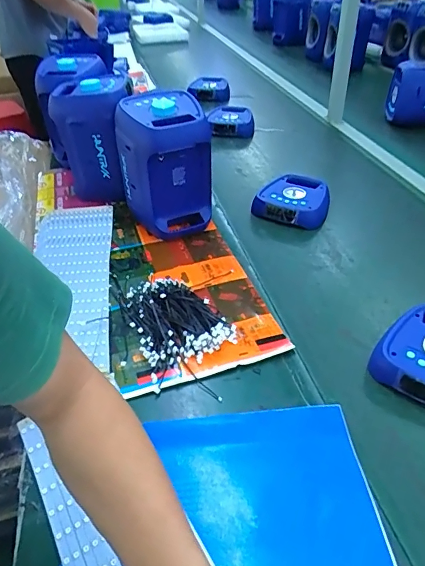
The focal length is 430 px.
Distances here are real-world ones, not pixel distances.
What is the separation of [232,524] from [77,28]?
5.117 feet

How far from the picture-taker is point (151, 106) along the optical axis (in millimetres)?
750

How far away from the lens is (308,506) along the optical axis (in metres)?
0.48

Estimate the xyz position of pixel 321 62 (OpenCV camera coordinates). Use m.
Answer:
(0.368, -0.742, 1.443)

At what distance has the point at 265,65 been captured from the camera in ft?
5.04

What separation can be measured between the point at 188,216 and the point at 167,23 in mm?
1554

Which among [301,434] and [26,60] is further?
[26,60]

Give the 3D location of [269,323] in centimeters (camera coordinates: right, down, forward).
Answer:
(9.1, 6.5, 69.1)

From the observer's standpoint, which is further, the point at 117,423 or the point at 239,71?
the point at 239,71

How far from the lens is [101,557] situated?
1.471 feet

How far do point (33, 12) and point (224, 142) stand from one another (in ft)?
2.41

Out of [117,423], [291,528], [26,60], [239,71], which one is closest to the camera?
[117,423]

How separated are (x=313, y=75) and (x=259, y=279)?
942 millimetres

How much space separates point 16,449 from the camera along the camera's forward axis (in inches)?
32.14

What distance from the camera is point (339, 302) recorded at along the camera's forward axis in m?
0.74

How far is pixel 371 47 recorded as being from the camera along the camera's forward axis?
1.38m

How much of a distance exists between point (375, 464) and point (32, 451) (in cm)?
42.2

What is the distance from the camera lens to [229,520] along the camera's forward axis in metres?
0.48

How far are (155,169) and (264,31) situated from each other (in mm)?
1313

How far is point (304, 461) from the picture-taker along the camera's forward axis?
517 millimetres

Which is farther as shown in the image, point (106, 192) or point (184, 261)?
point (106, 192)

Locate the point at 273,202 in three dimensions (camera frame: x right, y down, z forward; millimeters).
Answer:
(132, -172, 919)

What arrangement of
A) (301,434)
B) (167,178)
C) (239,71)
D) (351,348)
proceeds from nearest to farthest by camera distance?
1. (301,434)
2. (351,348)
3. (167,178)
4. (239,71)
